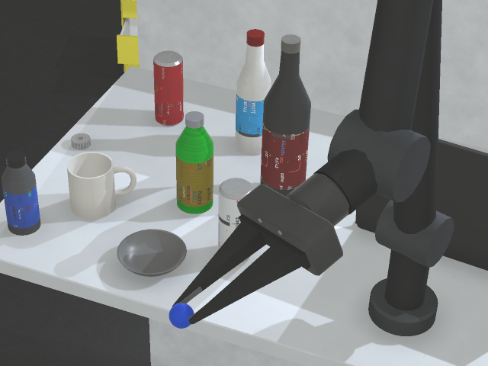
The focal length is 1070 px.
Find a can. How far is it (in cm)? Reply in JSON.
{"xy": [168, 88], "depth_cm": 192.3}
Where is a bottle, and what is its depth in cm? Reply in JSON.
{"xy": [252, 96], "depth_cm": 183.3}
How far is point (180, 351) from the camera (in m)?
2.675
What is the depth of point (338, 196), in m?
1.097
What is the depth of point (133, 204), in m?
1.787
